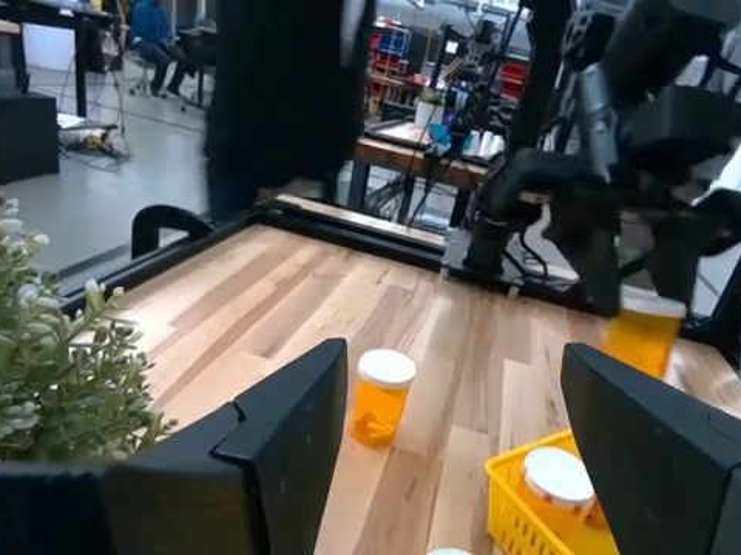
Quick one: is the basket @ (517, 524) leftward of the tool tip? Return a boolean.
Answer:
false
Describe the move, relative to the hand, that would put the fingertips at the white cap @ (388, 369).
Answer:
1.3 inches to the left, 5.4 inches down and 9.4 inches forward in the gripper frame.
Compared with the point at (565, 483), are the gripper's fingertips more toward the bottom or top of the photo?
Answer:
The gripper's fingertips are nearer the top of the photo than the point at (565, 483).
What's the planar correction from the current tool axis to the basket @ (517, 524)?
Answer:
The alignment correction needed for the basket @ (517, 524) in the gripper frame is 2.1 inches to the right and 7.6 inches down.
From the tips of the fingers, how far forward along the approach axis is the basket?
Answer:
It's 5.6 inches.
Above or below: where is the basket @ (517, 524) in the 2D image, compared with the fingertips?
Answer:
In the 2D image, the basket @ (517, 524) is below the fingertips.
